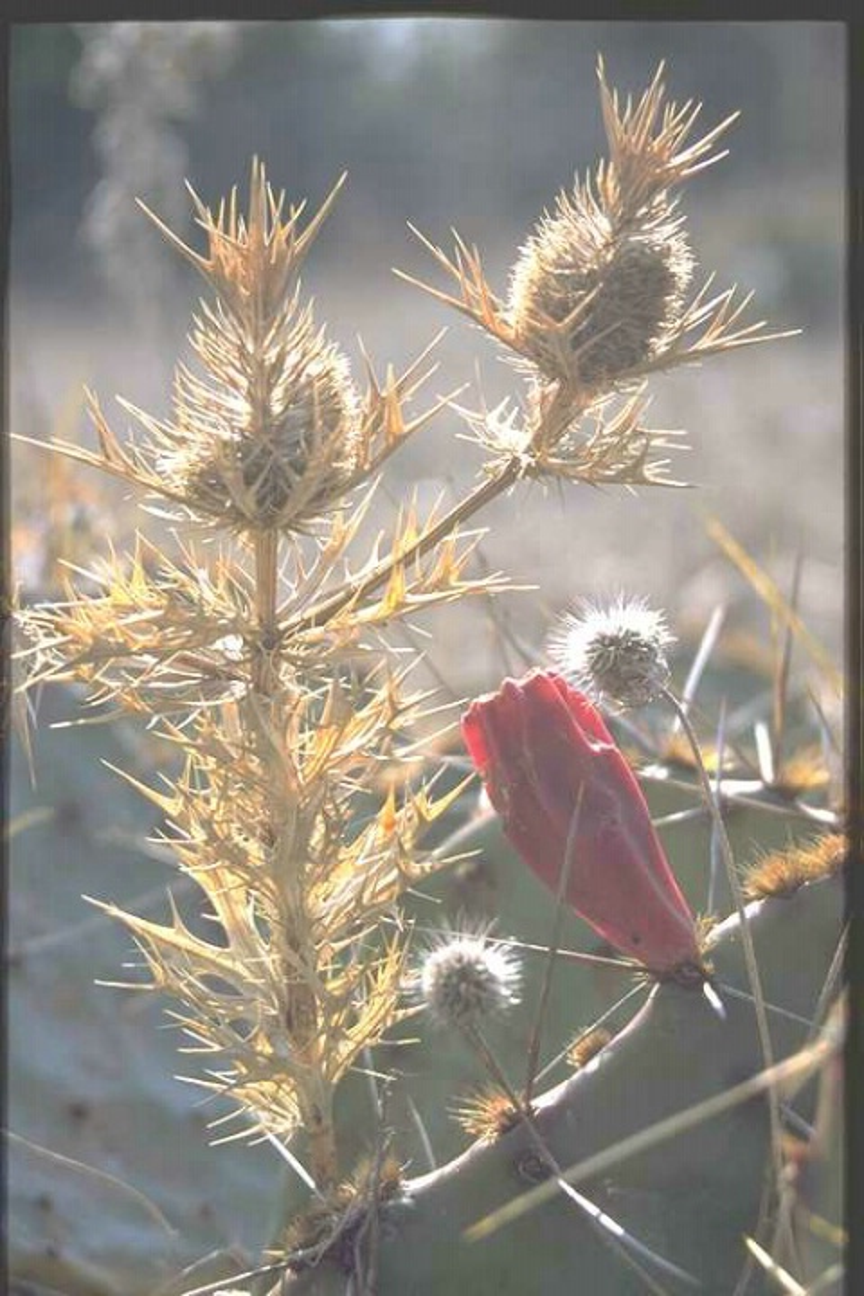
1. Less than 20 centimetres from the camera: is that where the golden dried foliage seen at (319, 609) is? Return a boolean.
false
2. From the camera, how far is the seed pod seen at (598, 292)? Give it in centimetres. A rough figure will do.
around 41 centimetres
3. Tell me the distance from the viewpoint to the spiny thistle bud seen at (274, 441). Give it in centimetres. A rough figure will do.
around 41 centimetres
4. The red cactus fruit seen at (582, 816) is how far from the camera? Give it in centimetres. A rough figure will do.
around 45 centimetres
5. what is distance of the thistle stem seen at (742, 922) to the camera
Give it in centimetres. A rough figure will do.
around 44 centimetres
